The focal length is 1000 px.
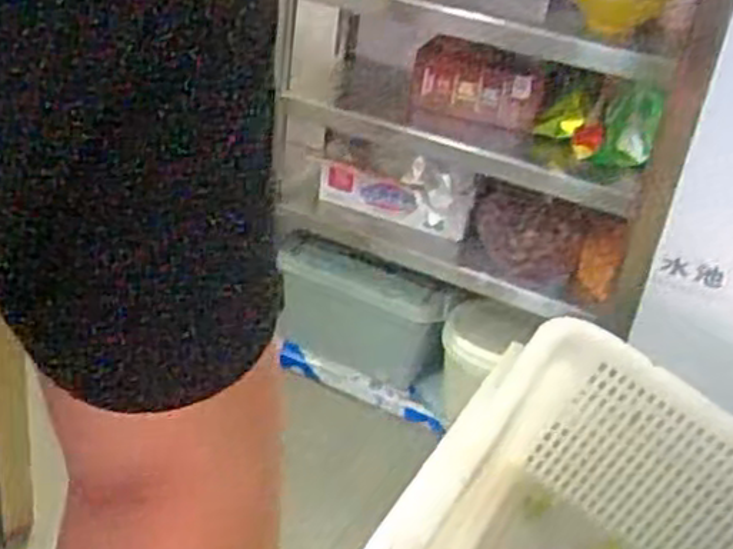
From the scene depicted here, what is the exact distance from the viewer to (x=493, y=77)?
5.996 feet

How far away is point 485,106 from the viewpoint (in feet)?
6.042

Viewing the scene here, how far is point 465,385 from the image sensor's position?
202.6cm

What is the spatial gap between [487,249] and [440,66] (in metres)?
0.368

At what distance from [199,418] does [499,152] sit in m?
1.456

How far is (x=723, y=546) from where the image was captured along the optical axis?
31.38 inches

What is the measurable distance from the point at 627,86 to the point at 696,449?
990 mm

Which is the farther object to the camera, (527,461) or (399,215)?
(399,215)

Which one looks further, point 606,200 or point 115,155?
point 606,200

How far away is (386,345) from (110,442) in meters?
1.752

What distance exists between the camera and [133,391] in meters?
0.372

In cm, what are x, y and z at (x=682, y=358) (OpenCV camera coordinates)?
(34.9, 9.3, 116.0)

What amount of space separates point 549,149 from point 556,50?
171 mm

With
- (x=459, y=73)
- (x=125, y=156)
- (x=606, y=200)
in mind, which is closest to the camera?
(x=125, y=156)

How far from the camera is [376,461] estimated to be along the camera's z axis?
6.990 ft

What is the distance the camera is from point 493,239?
1987 millimetres

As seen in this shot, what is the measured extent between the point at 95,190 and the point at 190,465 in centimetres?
14.7

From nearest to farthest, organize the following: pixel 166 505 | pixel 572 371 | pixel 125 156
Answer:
pixel 125 156 < pixel 166 505 < pixel 572 371

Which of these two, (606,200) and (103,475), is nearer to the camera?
(103,475)

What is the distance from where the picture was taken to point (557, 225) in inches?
74.45

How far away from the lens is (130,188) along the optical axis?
34.0 centimetres

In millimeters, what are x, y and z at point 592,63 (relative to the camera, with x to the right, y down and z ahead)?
(365, -344, 1686)

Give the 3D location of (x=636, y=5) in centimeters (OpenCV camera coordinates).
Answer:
(41.1, -41.3, 159.1)
